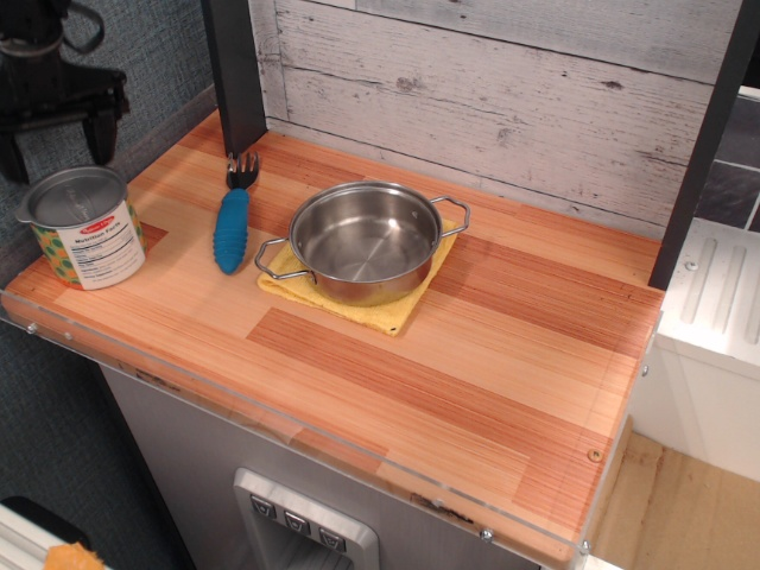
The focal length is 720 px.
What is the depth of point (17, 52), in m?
0.393
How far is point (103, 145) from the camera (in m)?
0.483
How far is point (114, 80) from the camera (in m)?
0.456
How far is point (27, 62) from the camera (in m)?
0.397
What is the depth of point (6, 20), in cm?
38.4
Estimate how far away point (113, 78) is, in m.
0.456
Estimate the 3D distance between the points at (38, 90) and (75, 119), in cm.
4.0
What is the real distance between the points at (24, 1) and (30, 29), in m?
0.018
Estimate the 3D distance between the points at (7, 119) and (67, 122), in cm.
3.4
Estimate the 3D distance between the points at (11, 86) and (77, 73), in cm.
3.9
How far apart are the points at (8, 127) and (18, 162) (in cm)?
2.3
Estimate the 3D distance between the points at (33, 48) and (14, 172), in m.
0.100
